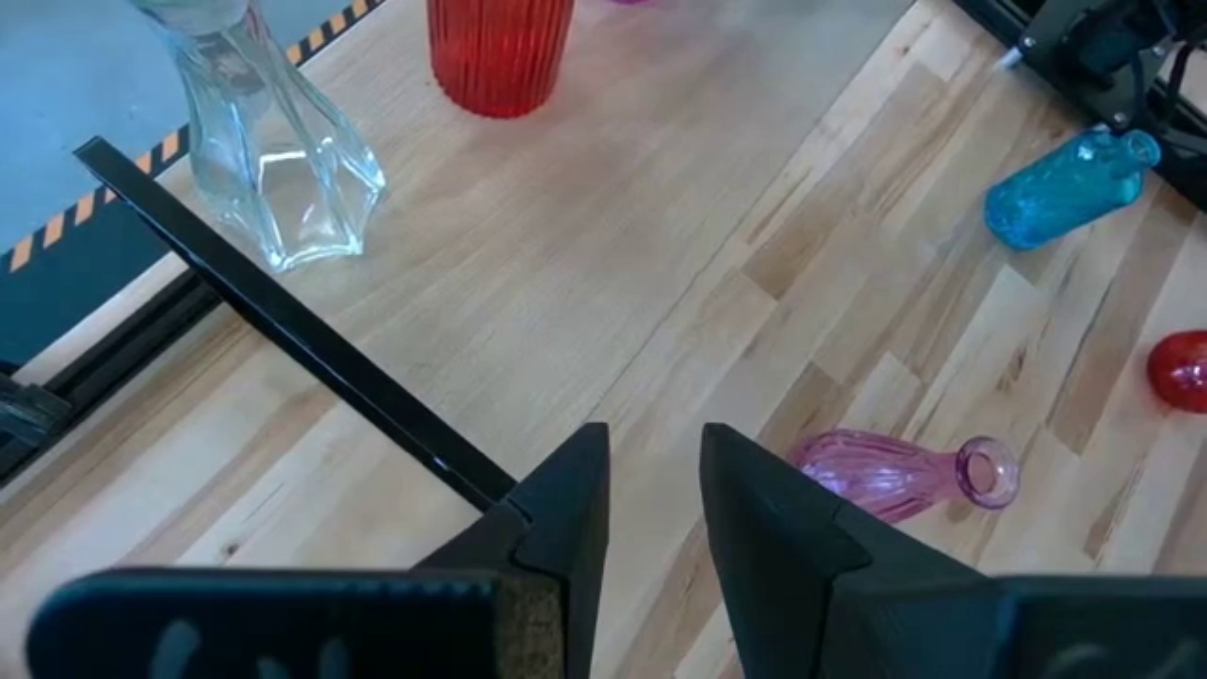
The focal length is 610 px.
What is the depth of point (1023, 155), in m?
0.548
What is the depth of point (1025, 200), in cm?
48.6
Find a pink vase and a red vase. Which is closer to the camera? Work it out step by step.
Pink vase: at (906, 470), depth: about 33.5 cm
Red vase: at (502, 46), depth: about 24.5 cm
Compare the depths: 24.5 < 33.5
Closer: red vase
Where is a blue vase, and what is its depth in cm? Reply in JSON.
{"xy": [1066, 185], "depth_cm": 45.6}
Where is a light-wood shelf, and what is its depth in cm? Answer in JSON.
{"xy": [623, 246], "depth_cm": 28.0}
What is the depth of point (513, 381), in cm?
25.4
